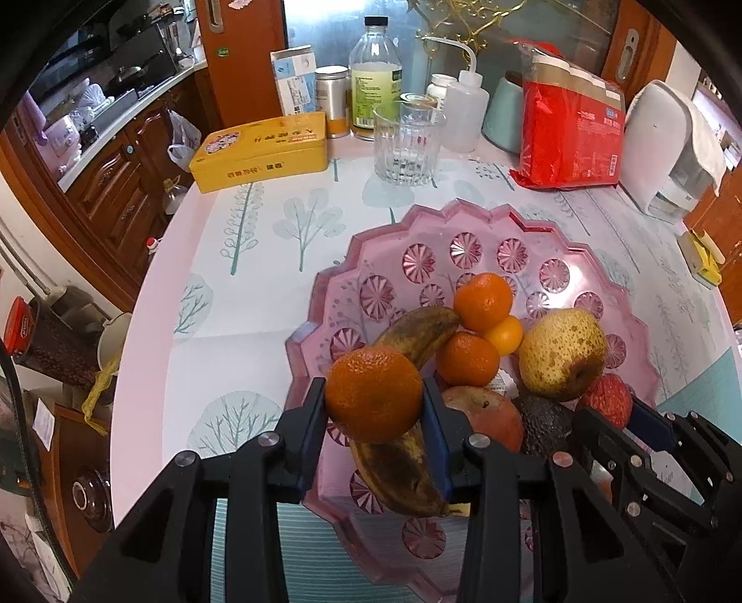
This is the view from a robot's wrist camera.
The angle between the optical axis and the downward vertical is 30 degrees.
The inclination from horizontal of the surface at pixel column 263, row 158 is 77 degrees.
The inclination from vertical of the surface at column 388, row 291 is 47 degrees.
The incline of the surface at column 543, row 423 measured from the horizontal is 37 degrees.
